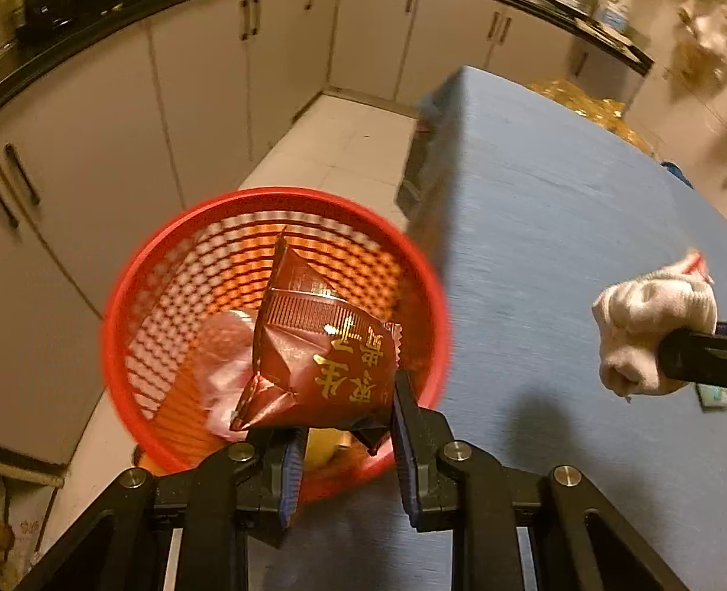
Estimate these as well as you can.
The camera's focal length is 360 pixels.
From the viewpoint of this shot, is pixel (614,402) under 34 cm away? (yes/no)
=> yes
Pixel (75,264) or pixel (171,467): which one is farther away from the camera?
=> pixel (75,264)
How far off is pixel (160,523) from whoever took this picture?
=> 6.0 cm
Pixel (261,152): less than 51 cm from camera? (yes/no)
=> no
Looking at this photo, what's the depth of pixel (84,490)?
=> 61.6 cm
